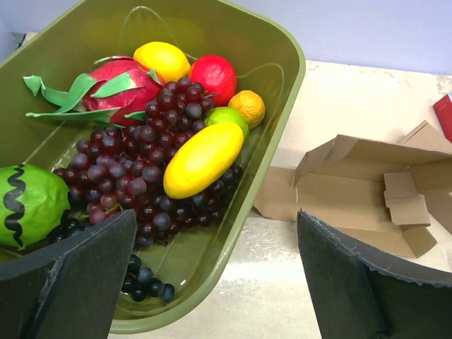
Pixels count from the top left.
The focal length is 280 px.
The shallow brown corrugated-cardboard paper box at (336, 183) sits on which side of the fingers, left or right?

right

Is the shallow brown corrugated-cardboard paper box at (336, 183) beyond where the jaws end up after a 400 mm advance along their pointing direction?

no

